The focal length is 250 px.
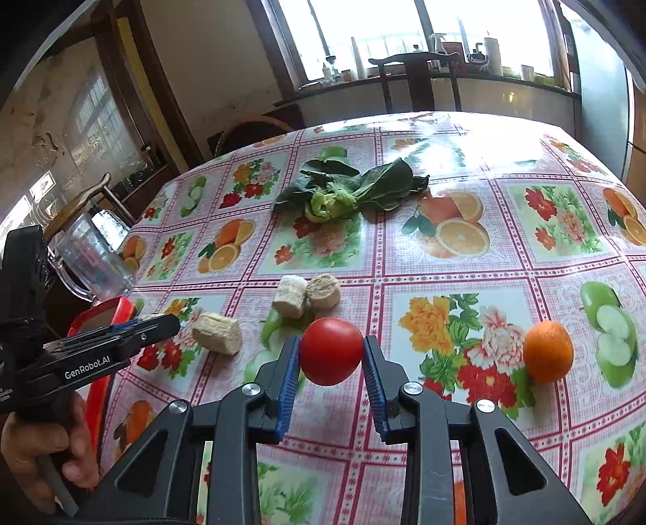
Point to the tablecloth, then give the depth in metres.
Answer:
[505,258], 0.158 metres

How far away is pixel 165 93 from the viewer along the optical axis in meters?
1.052

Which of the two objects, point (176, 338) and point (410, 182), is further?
point (410, 182)

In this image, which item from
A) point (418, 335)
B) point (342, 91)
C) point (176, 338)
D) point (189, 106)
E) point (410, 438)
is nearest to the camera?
point (410, 438)

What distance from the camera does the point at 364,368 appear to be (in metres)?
0.104

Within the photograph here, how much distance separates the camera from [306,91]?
1.170m

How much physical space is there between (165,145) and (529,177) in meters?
1.765

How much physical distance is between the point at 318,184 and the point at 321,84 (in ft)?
4.451

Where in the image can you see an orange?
(548,356)

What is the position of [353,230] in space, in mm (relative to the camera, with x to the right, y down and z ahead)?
(23, -45, 229)

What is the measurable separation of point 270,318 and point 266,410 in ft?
0.392

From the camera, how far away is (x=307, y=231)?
0.247m

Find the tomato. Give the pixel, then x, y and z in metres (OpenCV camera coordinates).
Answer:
(330, 350), at (0.001, 0.032, 0.106)

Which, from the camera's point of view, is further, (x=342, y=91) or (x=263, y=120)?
(x=263, y=120)

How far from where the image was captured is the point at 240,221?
30.2 cm

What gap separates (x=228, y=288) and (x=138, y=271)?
0.254 meters

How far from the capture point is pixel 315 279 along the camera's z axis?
6.94 inches

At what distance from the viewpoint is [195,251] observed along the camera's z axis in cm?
29.8

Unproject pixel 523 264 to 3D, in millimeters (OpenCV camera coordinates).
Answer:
(150, -11, 149)

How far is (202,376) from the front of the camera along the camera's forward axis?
0.165 metres
